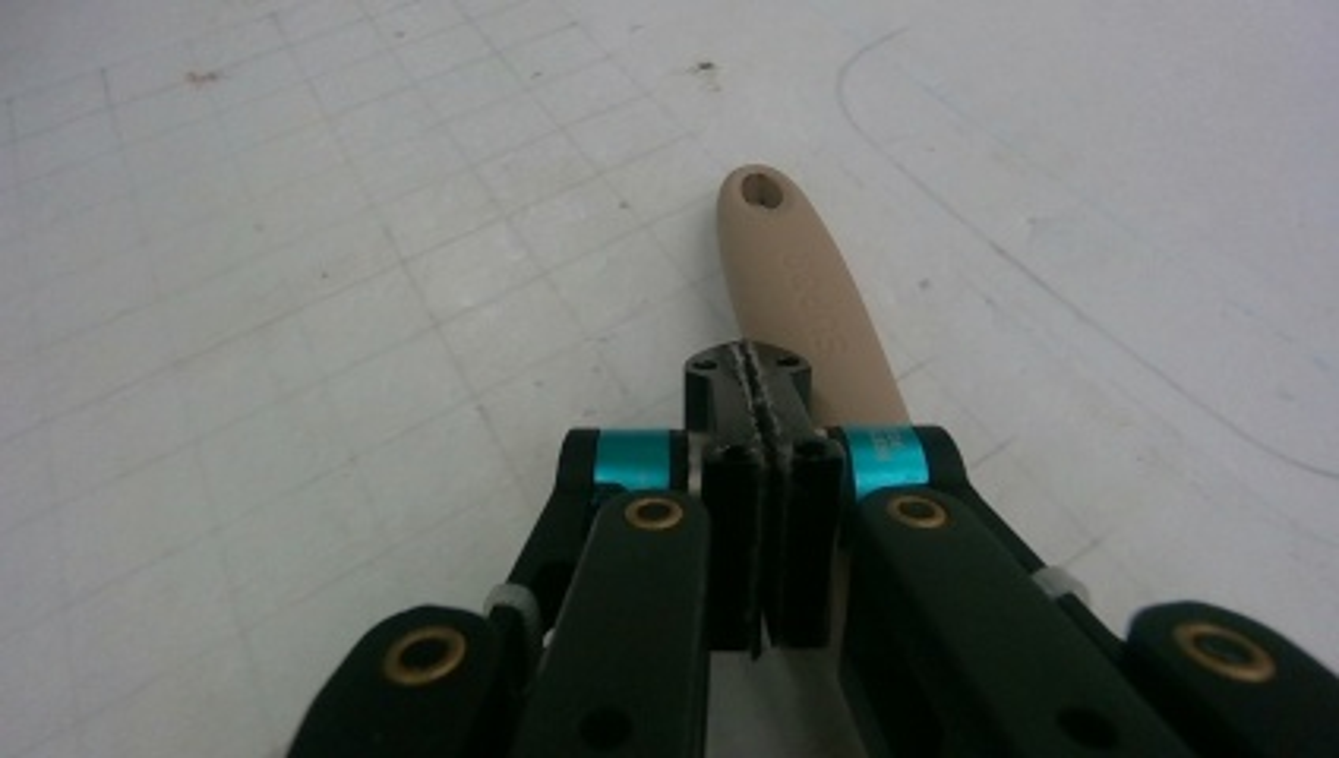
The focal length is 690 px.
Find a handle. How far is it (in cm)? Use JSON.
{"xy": [797, 301], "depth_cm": 10.0}
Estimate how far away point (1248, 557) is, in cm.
10.2
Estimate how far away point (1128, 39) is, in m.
0.173
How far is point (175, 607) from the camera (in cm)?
10.7
